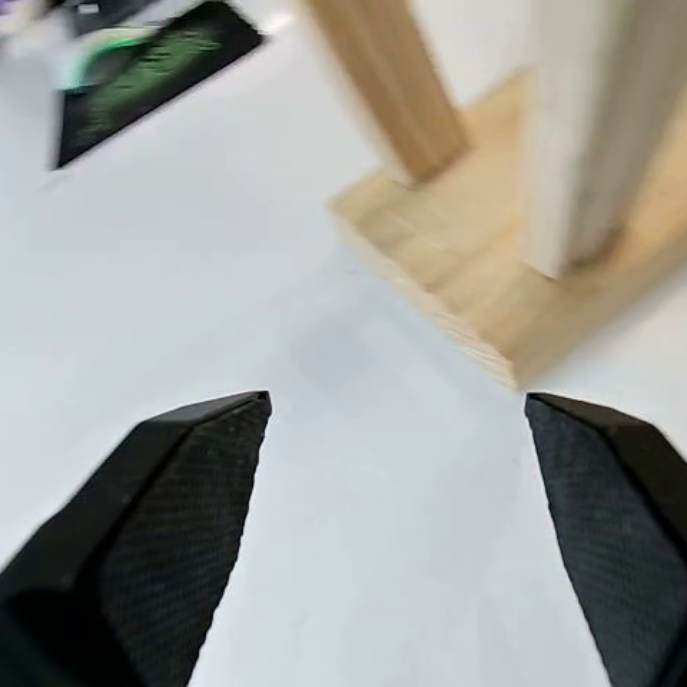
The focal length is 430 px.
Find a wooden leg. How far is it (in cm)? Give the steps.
Location: (372, 36)
Edge pixels: (352, 95), (427, 53)
Apparent span = √((427 − 352)² + (95 − 53)²) = 86 px
Real span ≈ 3.5 cm
Distance from the camera = focal length × real span / apparent span = 430 × 3.5 / 86 = 17.5 cm
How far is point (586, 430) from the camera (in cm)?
7.2
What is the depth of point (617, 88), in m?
0.098
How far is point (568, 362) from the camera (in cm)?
15.7
